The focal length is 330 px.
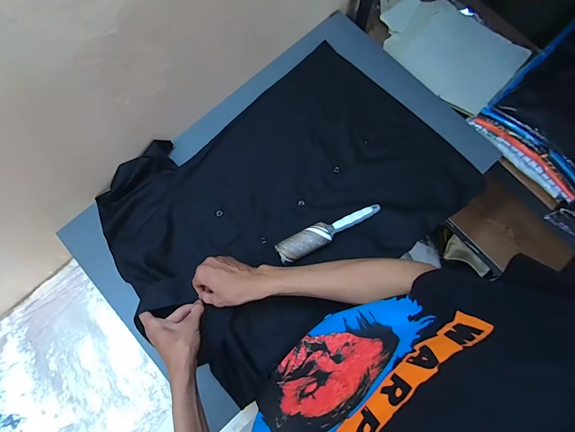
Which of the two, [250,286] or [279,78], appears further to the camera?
[279,78]

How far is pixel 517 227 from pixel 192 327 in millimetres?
1120

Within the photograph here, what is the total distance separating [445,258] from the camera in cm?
150.4

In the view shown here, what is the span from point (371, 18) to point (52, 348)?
1.113 metres

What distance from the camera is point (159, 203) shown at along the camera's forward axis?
0.694 m

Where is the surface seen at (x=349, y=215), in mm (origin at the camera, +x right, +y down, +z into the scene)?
(125, -1, 654)

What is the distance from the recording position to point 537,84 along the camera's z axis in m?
0.693

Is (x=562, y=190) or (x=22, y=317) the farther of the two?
(x=22, y=317)

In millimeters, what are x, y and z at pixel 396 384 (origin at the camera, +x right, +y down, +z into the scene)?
(96, 148, 285)

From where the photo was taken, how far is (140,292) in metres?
0.611

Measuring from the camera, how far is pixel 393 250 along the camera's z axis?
2.142 ft

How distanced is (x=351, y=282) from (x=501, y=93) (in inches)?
22.97

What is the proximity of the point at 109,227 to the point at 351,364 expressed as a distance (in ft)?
1.757

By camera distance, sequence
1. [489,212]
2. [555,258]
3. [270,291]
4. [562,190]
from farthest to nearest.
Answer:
[489,212]
[555,258]
[562,190]
[270,291]

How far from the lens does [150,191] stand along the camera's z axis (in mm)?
696

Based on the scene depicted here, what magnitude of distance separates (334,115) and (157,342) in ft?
1.905

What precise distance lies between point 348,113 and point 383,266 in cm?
41.0

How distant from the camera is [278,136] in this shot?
73.2 cm

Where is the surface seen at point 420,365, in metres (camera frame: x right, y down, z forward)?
(0.118, 0.132, 0.288)

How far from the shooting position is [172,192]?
0.701m

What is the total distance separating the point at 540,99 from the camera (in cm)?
66.7

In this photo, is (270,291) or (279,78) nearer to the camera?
(270,291)

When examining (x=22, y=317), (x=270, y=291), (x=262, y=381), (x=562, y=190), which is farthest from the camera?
(x=22, y=317)
